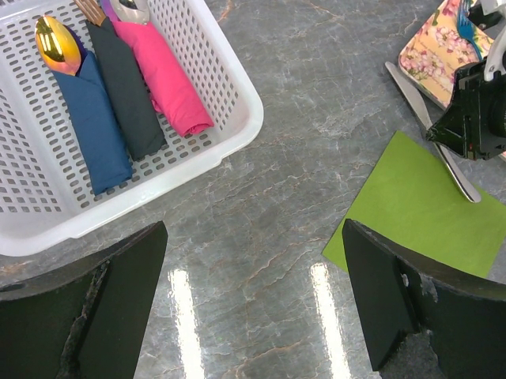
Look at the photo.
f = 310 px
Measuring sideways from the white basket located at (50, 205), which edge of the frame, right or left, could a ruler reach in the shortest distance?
left
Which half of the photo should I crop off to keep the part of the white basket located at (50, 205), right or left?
right
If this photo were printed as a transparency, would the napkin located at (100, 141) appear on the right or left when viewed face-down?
right
